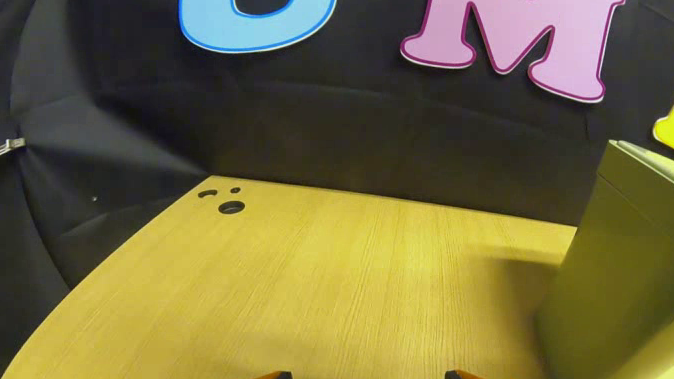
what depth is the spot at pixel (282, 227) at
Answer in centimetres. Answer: about 57.5 centimetres
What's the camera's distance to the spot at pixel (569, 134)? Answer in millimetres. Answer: about 456 millimetres
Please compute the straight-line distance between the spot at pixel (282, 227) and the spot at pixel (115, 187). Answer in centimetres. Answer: about 46.0 centimetres
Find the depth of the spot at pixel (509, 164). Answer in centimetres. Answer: about 53.9 centimetres
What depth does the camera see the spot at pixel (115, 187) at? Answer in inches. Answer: about 25.5 inches
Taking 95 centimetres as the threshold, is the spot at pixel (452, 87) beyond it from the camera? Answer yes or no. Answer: no
